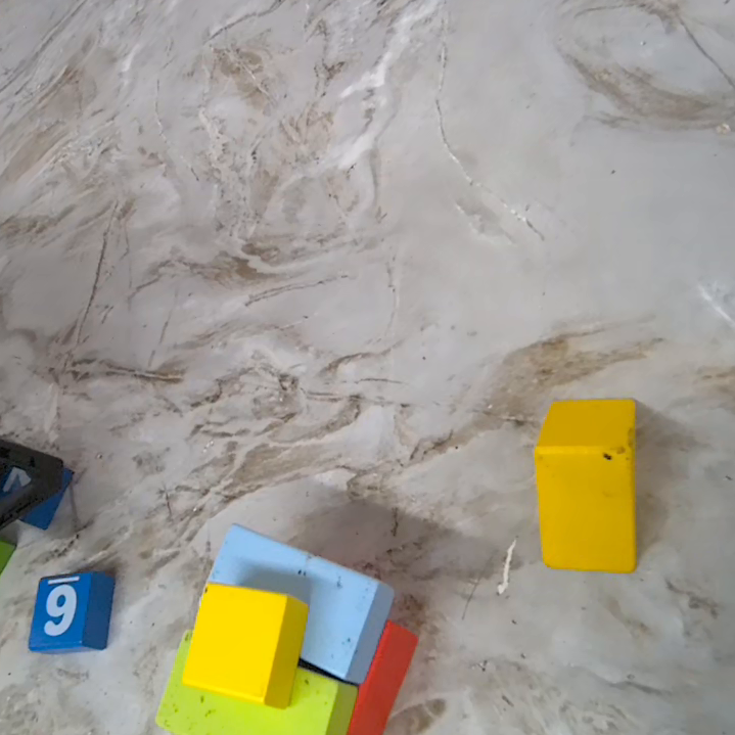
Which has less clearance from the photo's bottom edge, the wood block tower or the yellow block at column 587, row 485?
The wood block tower

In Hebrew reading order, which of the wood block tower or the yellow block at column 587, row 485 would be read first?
The yellow block

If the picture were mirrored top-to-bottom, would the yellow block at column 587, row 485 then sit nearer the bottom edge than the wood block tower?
Yes

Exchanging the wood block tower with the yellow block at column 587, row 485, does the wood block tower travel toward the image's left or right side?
Right

